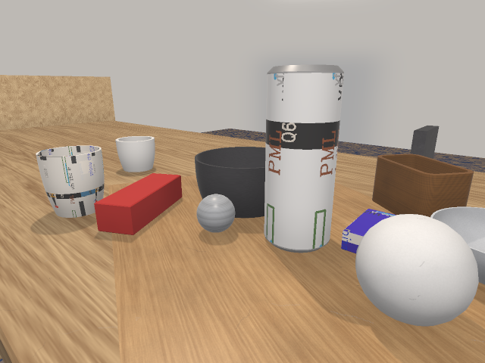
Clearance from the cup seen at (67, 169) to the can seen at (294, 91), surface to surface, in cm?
16.8 cm
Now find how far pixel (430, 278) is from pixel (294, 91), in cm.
12.9 cm
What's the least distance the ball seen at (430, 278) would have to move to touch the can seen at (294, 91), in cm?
4.4 cm
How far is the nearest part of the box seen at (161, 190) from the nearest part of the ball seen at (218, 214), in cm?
4.9 cm
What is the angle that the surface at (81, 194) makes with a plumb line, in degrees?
8°
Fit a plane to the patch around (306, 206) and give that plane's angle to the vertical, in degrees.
0°
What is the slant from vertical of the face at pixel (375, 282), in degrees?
0°
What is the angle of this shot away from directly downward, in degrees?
73°
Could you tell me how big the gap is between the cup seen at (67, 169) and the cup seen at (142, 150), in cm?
11.1 cm
